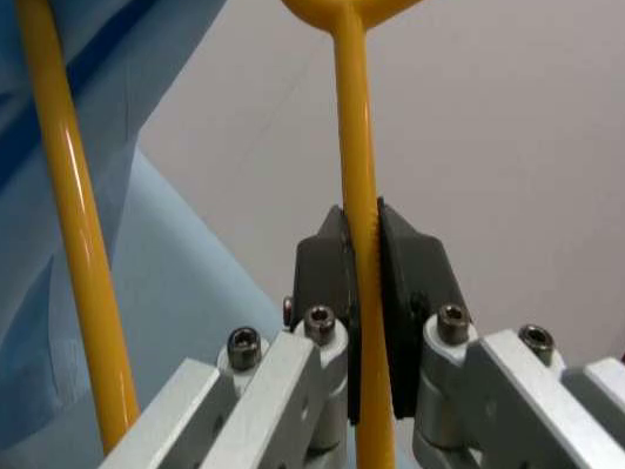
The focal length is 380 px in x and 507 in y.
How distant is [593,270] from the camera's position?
0.664m

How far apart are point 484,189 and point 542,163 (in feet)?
0.376

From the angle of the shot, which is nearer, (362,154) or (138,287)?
(362,154)

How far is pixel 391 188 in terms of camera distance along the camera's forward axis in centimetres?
70.4

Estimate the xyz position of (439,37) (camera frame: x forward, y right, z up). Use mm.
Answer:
(731, 248, 287)

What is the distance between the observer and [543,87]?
27.83 inches

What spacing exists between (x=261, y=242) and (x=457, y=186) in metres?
0.370

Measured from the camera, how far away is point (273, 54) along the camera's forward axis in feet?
2.433

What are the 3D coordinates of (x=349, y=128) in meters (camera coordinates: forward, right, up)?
(0.133, 0.013, 0.028)

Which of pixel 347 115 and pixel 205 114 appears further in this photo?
pixel 205 114

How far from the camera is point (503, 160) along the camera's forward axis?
69.8 cm

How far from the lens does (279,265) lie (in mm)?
683

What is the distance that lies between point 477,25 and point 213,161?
1.784ft

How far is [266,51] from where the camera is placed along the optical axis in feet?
2.437

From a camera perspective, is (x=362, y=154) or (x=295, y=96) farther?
(x=295, y=96)

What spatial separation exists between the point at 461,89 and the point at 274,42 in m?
0.366

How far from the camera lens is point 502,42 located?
72.2 centimetres

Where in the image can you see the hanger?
(353, 128)
